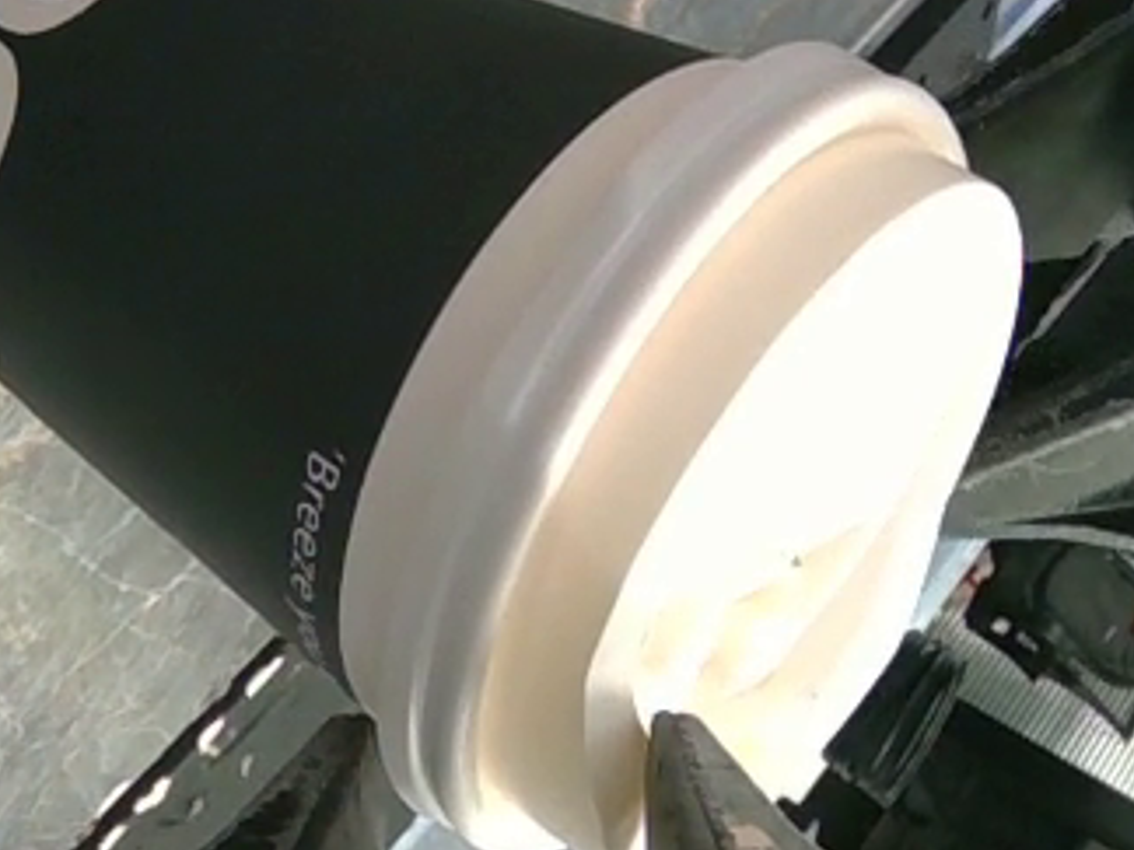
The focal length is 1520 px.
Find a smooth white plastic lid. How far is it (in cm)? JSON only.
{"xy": [712, 358], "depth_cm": 12.1}
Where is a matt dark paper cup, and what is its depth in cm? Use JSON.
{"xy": [463, 281], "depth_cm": 12.8}
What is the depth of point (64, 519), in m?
0.248
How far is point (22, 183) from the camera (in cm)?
15.9
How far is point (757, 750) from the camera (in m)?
0.165
